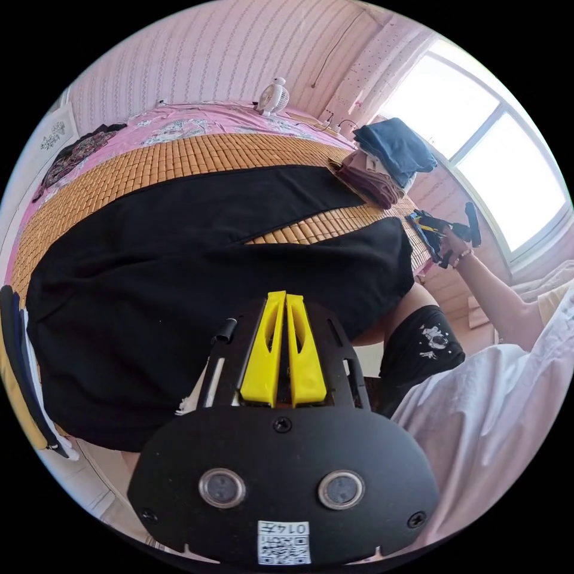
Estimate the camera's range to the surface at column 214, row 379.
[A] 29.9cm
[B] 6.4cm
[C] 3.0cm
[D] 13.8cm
B
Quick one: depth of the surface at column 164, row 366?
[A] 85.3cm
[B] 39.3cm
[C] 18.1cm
C
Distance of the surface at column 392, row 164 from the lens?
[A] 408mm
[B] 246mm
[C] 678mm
A
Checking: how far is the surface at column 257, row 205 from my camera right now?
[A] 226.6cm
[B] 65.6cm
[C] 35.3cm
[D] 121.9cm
C
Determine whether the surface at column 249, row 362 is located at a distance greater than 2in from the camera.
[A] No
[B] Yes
B
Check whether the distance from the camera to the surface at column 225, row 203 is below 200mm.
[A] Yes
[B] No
B
